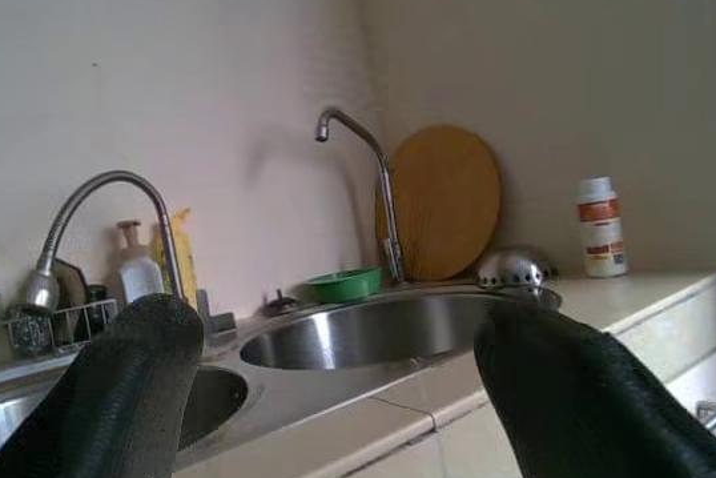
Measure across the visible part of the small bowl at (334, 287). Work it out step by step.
Actual span ≈ 13.3 cm
Edges: (306, 293), (381, 280)
Span in the image = √((381 − 306)² + (293 − 280)²) = 76 px
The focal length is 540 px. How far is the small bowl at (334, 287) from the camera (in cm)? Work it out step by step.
Distance from the camera = focal length × actual span ÷ span in the image = 540 × 13.3 ÷ 76 = 94.5 cm
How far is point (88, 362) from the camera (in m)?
0.07
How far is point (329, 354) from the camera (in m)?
0.87
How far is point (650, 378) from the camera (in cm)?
6.9
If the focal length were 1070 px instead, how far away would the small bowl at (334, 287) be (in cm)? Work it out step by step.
Distance from the camera = focal length × actual span ÷ span in the image = 1070 × 13.3 ÷ 76 = 187.2 cm
